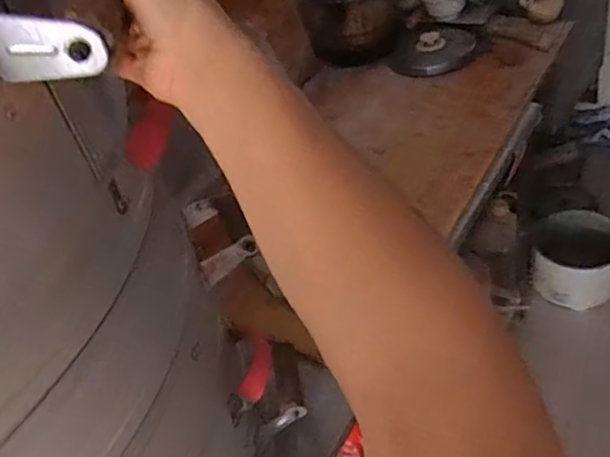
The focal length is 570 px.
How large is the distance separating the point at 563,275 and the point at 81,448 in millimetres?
1506

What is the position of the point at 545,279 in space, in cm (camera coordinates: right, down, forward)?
(70.3, 14.8, 166.0)

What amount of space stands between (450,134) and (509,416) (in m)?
1.013

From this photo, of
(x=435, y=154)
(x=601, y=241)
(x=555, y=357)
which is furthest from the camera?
(x=555, y=357)

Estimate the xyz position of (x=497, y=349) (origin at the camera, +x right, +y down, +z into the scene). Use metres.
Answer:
(0.076, 0.048, 0.223)

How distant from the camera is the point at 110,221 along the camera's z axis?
0.430m

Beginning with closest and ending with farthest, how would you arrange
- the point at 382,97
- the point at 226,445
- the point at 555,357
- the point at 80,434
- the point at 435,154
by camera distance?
1. the point at 80,434
2. the point at 226,445
3. the point at 435,154
4. the point at 382,97
5. the point at 555,357

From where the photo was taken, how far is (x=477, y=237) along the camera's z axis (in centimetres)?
160.3

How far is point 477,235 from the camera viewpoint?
1605 millimetres

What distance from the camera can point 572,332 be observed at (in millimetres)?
1654

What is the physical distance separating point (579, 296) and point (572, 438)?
16.29 inches

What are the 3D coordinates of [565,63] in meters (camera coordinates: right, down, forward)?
(0.798, -0.504, 1.735)

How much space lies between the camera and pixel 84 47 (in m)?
0.291

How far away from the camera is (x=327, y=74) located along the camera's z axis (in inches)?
57.05

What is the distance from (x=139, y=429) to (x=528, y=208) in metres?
1.891

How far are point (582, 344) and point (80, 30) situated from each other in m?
1.700

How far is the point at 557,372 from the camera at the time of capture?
1671 millimetres

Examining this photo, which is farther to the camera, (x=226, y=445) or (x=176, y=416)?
(x=226, y=445)

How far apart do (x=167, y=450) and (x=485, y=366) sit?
1.225ft

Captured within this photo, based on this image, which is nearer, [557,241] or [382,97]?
[382,97]

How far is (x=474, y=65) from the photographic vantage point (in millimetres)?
1340

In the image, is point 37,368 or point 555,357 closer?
point 37,368

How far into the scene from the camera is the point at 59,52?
0.962 feet
